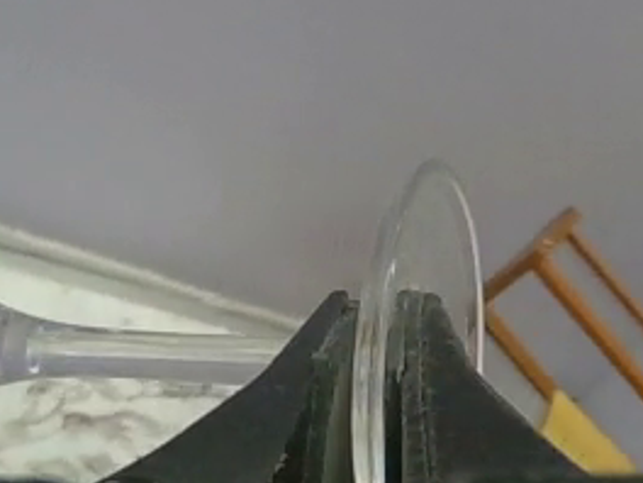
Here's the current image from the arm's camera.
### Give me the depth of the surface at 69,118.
about 72.5 cm

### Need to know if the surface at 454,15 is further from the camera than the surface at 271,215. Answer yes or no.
no

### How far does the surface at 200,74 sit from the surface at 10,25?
about 13.4 cm

